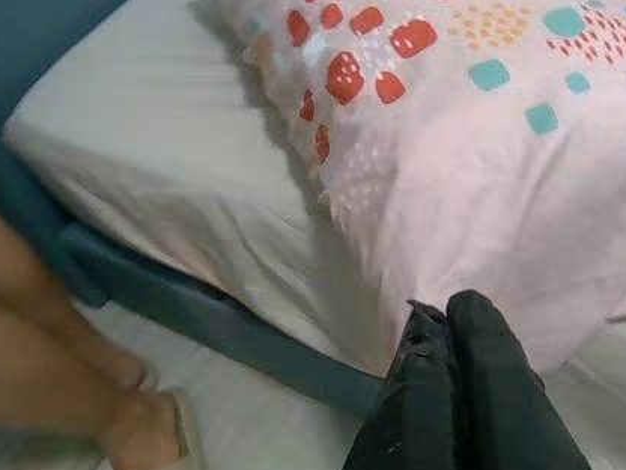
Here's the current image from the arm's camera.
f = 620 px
Question: When you look at this photo, can you tell me which of the two, pixel (238, 380) or pixel (441, 47), is positioned farther away from the camera that took it?
Answer: Pixel (238, 380)

Question: depth from camera for pixel (246, 393)
Answer in m. No need to be exact.
Answer: 0.93 metres

Question: distance from camera to pixel (297, 36) (m)? No need to be exact.
Answer: 0.53 metres

Question: Guess how far pixel (337, 183) is from the lens. Answer in m. No need to be exact.
Answer: 0.45 metres

